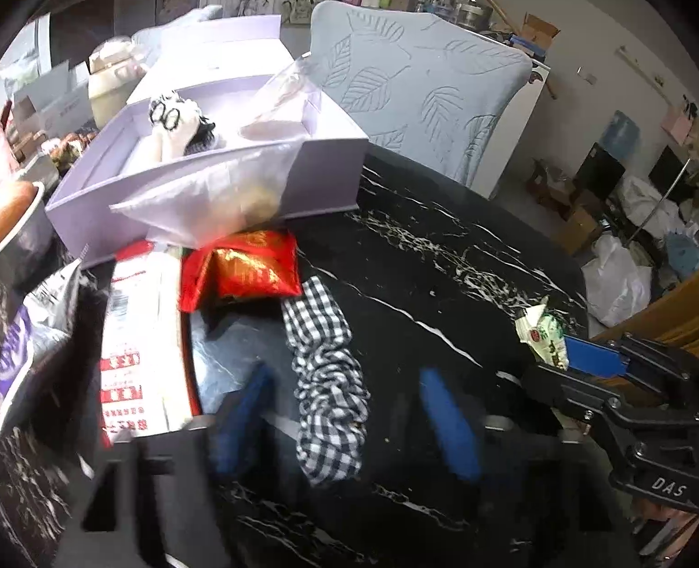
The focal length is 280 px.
camera range to the spot at pixel 289,132 (inches)	10.2
viewer distance to the checked scrunchie at 328,376 (inches)	4.0
the black marble table at 437,268 distance to camera (inches)	7.1
range to the spot at pixel 226,320 (inches)	5.3
